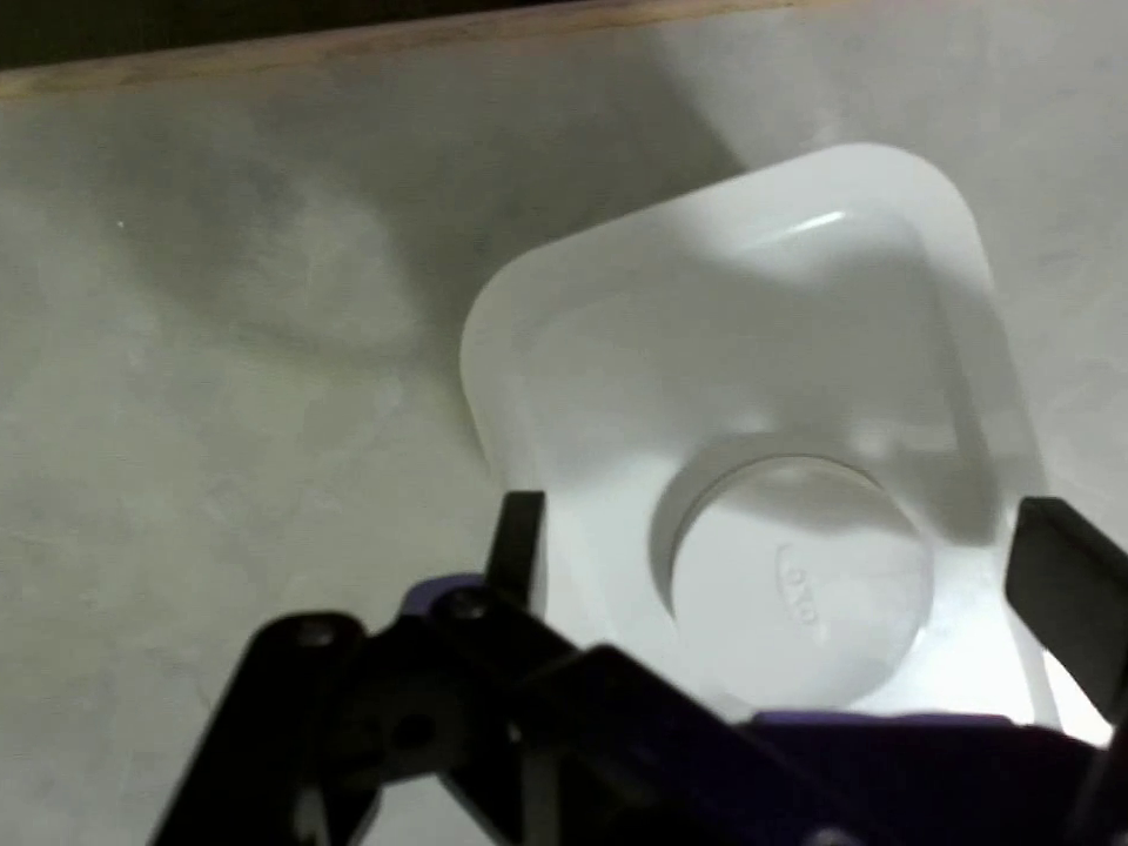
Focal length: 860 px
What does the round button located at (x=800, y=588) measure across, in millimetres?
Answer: 51 mm or so.
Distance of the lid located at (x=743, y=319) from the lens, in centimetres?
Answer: 17.2 cm.
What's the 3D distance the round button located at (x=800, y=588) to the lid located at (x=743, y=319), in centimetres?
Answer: Roughly 5.6 cm in a straight line.
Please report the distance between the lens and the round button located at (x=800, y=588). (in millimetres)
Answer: That's 175 mm.
